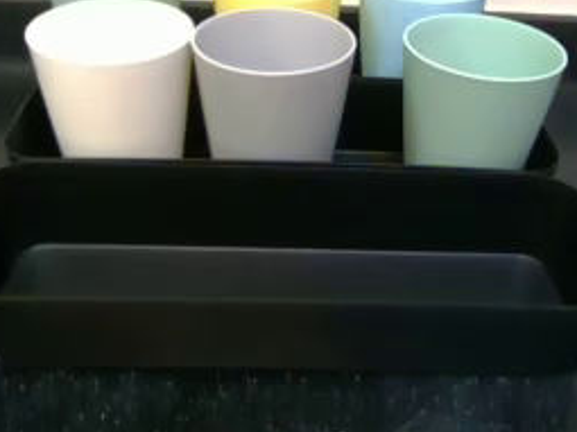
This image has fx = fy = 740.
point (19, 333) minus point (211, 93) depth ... -0.06 metres
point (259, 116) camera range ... 0.33 metres
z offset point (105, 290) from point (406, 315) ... 0.06 metres
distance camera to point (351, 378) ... 0.30 metres
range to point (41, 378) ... 0.30 metres
